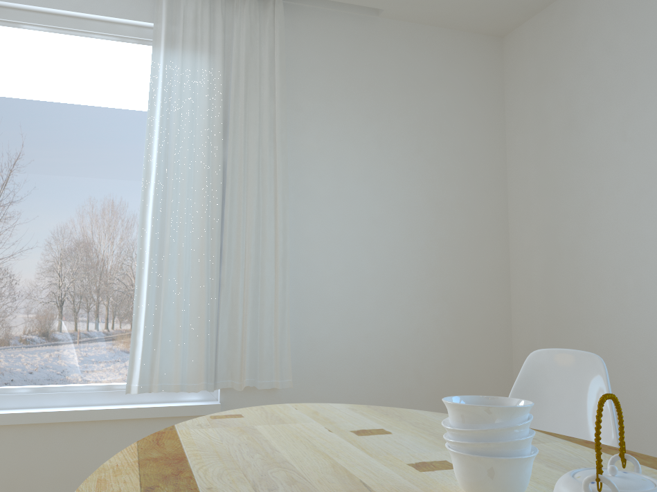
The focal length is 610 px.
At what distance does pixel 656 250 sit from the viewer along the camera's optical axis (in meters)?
2.65

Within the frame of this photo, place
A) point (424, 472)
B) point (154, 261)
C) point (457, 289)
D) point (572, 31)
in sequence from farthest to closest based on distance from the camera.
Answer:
point (457, 289), point (572, 31), point (154, 261), point (424, 472)

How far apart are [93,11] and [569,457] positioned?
2.91 metres

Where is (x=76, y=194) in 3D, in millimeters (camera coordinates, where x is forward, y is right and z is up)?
(3037, -1248, 254)

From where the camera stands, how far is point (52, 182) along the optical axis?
3.01 metres

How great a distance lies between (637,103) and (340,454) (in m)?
2.27

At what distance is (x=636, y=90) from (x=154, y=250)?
2375 millimetres

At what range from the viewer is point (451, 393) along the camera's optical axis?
348 cm

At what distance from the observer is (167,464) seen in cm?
123

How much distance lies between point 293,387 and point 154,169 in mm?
1308

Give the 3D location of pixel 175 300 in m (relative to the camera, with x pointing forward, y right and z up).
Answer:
(2.96, -0.73, -0.26)

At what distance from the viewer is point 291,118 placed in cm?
332

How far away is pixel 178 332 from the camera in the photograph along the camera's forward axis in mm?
2931

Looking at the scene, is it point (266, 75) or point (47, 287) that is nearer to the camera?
point (47, 287)

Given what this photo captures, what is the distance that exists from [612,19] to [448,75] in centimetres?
99

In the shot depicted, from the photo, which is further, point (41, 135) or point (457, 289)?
point (457, 289)

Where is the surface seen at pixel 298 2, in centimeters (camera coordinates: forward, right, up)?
(338, -17, 137)

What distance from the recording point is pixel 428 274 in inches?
138

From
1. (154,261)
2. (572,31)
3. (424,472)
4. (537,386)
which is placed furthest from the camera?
(572,31)

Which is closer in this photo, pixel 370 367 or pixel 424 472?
pixel 424 472

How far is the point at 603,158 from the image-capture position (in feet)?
9.70

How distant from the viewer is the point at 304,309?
326 cm

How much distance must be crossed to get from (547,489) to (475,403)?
7.2 inches
